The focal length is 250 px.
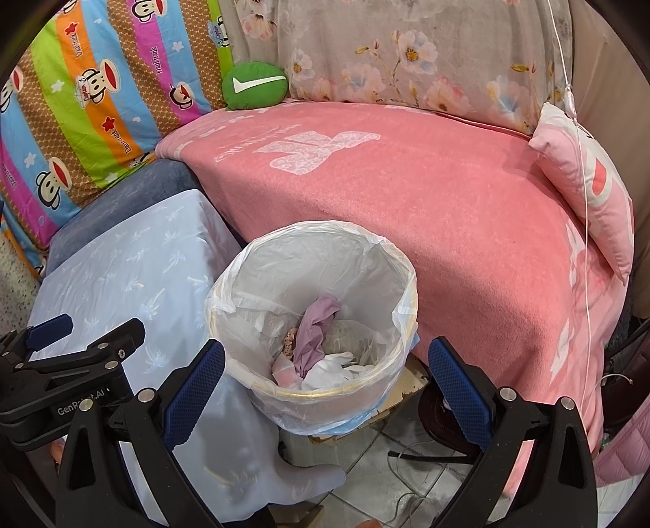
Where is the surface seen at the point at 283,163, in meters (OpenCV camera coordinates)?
(-0.087, -0.221, 0.467)

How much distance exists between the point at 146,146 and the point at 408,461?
5.682 feet

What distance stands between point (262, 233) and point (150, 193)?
20.98 inches

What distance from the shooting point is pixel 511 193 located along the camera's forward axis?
0.345m

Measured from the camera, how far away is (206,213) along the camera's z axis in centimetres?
49.7

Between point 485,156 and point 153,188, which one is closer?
point 485,156

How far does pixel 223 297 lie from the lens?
291 millimetres

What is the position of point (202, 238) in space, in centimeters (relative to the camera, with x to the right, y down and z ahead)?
(-22.3, -6.2, 40.8)

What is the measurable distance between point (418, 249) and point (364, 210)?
0.096 m

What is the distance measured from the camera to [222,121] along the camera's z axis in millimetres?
885

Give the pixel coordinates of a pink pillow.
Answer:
(611, 220)

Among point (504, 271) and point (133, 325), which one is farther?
point (504, 271)

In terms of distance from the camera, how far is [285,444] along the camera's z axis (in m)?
0.779

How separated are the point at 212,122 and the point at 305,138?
2.208ft

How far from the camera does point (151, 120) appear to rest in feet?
2.570

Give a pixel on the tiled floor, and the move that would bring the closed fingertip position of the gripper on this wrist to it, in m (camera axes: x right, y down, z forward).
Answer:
(378, 467), offset (0.182, 0.654, 0.555)

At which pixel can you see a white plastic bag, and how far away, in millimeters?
(228, 309), 283 millimeters

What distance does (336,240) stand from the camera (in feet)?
1.218

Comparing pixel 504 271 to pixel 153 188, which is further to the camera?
pixel 153 188

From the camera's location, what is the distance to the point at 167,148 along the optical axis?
845 millimetres

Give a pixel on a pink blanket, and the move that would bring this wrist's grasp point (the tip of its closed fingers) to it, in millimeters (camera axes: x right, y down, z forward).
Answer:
[406,195], offset (121, -155, 229)

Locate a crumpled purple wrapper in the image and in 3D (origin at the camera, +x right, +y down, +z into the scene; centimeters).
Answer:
(313, 329), at (-2.1, 8.9, 39.1)

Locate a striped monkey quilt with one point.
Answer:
(81, 102)
